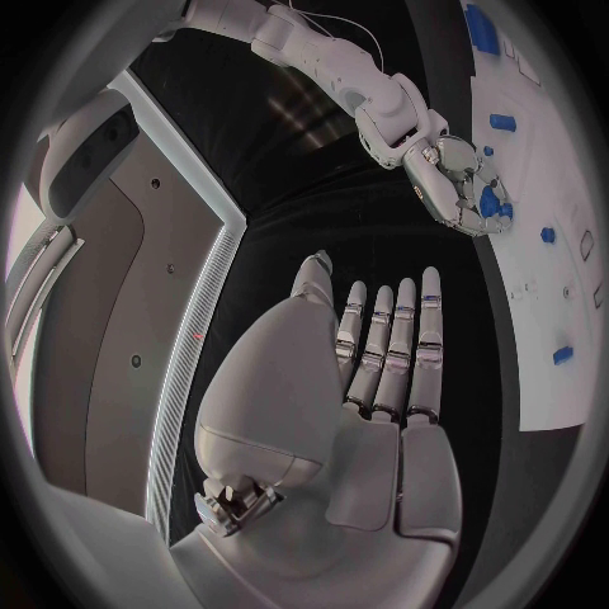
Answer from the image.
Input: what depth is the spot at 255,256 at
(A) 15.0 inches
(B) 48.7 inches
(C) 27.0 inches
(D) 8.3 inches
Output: (B) 48.7 inches
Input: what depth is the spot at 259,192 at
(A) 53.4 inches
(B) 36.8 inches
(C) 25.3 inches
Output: (A) 53.4 inches
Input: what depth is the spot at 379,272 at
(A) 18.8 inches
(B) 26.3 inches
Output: (B) 26.3 inches
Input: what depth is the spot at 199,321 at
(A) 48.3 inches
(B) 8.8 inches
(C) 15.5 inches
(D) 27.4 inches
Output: (A) 48.3 inches
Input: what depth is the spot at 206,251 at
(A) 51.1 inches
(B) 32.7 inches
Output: (A) 51.1 inches
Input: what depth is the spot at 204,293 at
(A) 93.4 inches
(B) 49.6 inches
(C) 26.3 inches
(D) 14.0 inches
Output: (B) 49.6 inches
